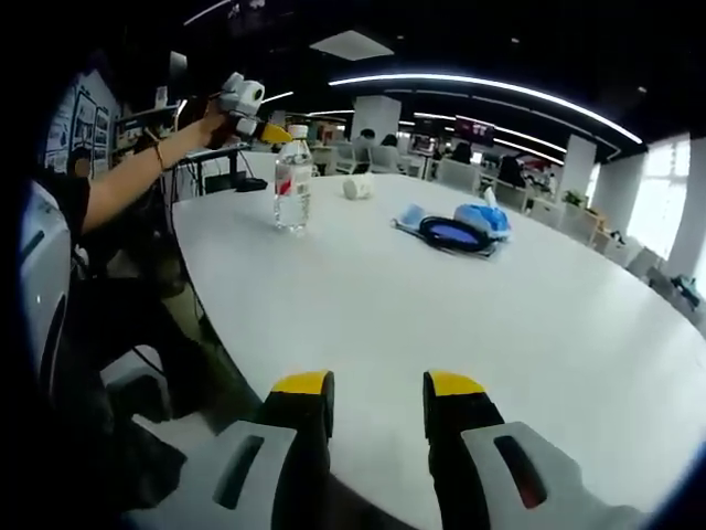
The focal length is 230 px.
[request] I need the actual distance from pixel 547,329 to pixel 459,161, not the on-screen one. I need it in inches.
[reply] 112.8 in
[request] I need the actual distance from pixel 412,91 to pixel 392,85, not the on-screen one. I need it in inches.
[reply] 18.9 in
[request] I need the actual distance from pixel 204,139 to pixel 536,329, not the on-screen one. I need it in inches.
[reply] 23.4 in
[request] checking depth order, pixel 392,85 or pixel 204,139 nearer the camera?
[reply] pixel 204,139
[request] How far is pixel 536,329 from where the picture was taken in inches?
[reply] 9.4 in
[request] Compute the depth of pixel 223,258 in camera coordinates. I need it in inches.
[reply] 11.1 in
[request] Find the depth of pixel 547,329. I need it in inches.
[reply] 9.5 in
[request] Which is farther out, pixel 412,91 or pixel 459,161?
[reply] pixel 412,91
